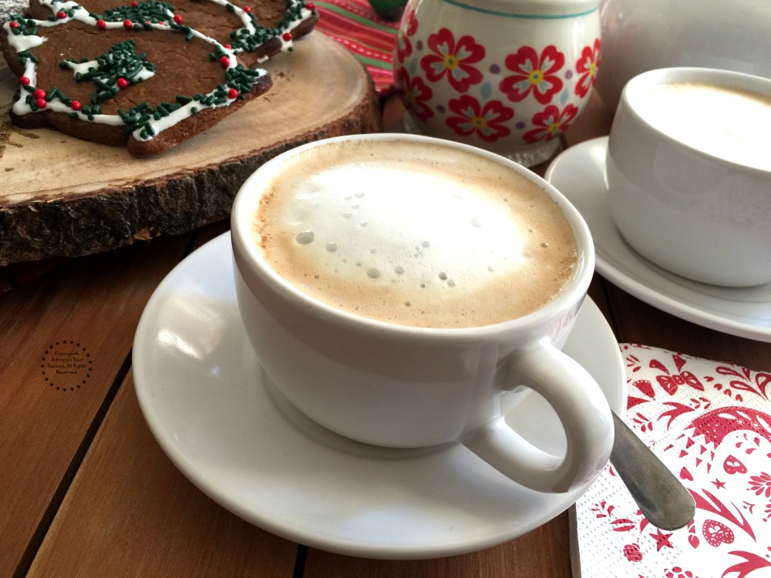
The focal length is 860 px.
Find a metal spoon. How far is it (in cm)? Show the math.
Position in the image: (651, 481)
Edge pixels: (614, 411), (683, 525)
Apparent span = √((683 - 614)² + (525 - 411)²) = 133 px
Real span ≈ 4.0 cm
Depth = focal length · real span / apparent span = 860 · 4.0 / 133 = 25.9 cm
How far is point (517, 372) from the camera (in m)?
0.23
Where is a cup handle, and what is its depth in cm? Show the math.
Position in the image: (571, 414)
Edge pixels: (533, 488), (568, 357)
Apparent span = √((568 - 533)² + (488 - 357)²) = 136 px
Real span ≈ 3.7 cm
Depth = focal length · real span / apparent span = 860 · 3.7 / 136 = 23.4 cm
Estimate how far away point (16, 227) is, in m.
0.30
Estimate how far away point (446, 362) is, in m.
0.23
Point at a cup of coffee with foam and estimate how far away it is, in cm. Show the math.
Position in the image: (419, 297)
Edge pixels: (247, 180), (611, 430)
Apparent span = √((611 - 247)² + (430 - 180)²) = 442 px
Real span ≈ 12.8 cm
Depth = focal length · real span / apparent span = 860 · 12.8 / 442 = 24.9 cm
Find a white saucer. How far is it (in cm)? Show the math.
Position in the image: (318, 461)
Edge pixels: (132, 368), (560, 511)
Apparent span = √((560 - 132)² + (511 - 368)²) = 451 px
Real span ≈ 13.4 cm
Depth = focal length · real span / apparent span = 860 · 13.4 / 451 = 25.6 cm
